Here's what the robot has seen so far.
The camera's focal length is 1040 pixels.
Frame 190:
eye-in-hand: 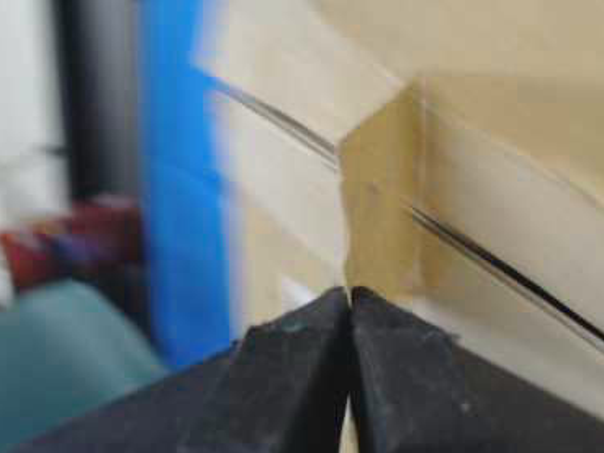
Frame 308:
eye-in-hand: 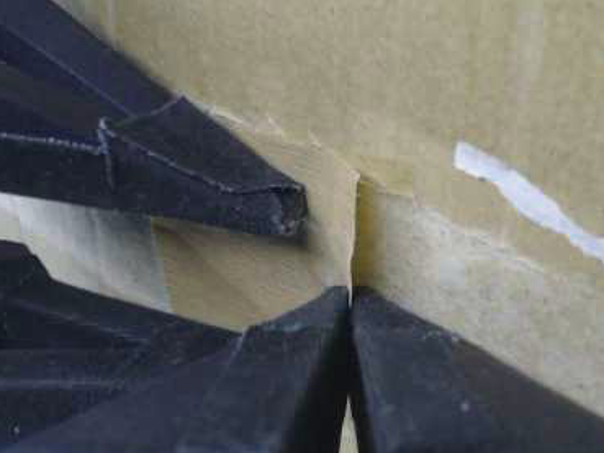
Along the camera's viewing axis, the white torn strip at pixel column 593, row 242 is 127 mm out.
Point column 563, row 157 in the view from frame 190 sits 165 mm from the camera.
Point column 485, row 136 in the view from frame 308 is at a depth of 135 mm.
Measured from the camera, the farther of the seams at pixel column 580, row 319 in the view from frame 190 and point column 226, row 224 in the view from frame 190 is point column 226, row 224 in the view from frame 190.
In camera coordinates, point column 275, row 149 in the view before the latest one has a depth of 252 mm.
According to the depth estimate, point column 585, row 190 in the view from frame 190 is 161 mm from the camera.
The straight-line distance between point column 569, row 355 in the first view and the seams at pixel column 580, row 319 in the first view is 8 mm.
